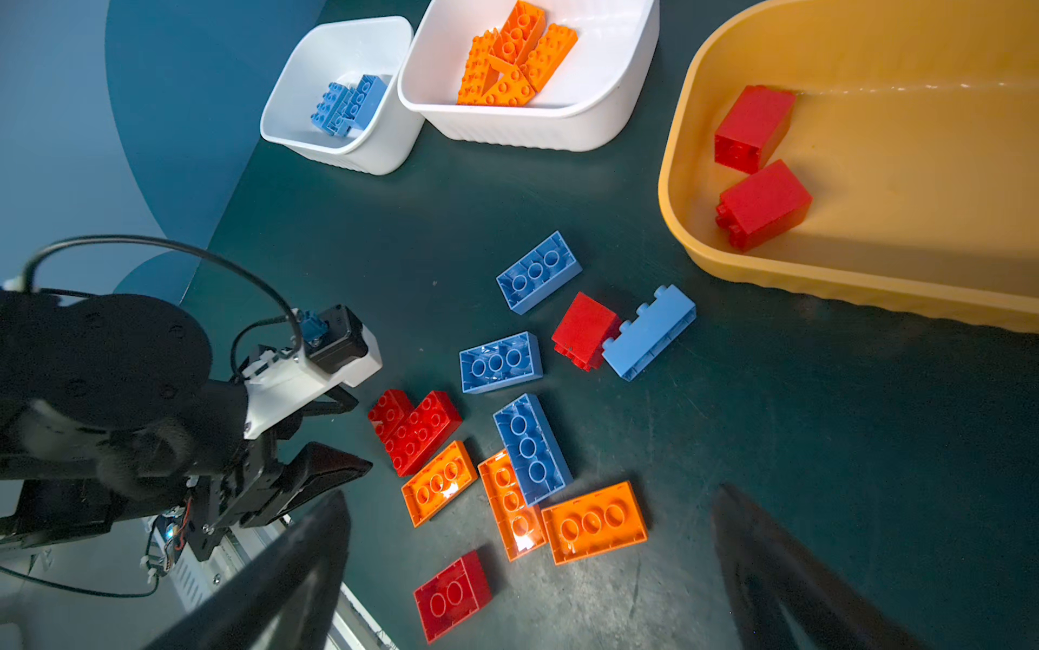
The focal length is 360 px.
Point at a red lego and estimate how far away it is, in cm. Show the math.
Location: (590, 323)
Edge pixels: (571, 359), (603, 306)
Size in the image = √((603 - 571)² + (359 - 306)²) = 62 px
Actual size ≈ 4.2 cm
Depth = focal length × actual size / size in the image = 360 × 4.2 / 62 = 24.4 cm
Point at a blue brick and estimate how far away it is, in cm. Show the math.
Location: (665, 317)
Edge pixels: (612, 366), (684, 295)
Size in the image = √((684 - 612)² + (366 - 295)²) = 101 px
Actual size ≈ 6.3 cm
Depth = focal length × actual size / size in the image = 360 × 6.3 / 101 = 22.5 cm
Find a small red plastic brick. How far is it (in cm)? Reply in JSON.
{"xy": [755, 125], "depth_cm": 24.6}
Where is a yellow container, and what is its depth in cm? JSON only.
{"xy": [911, 145], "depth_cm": 23.0}
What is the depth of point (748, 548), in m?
0.078
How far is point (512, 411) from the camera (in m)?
0.284
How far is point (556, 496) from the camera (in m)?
0.268
